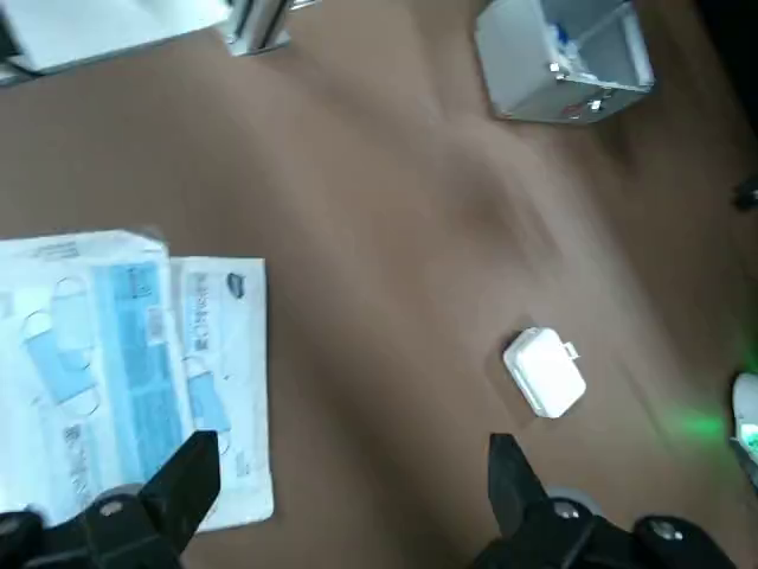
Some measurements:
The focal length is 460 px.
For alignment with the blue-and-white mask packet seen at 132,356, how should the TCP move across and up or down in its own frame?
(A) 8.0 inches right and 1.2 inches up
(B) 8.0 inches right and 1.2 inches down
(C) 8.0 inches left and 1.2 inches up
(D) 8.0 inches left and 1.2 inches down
(D)
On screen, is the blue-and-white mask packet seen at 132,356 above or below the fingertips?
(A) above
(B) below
(A)
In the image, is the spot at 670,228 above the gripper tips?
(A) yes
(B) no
(A)
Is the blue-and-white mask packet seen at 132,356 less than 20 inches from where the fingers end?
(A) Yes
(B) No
(A)
